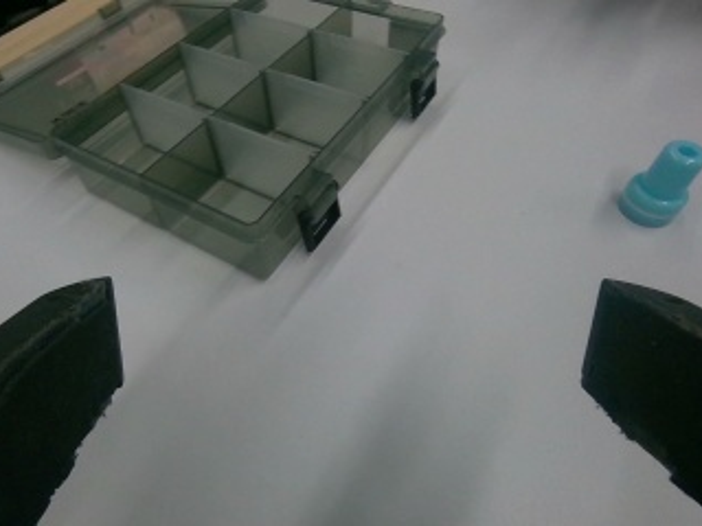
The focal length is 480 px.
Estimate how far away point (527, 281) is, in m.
0.222
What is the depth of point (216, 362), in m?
0.206
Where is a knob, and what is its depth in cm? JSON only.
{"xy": [665, 185], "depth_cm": 21.9}
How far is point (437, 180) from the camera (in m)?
0.263
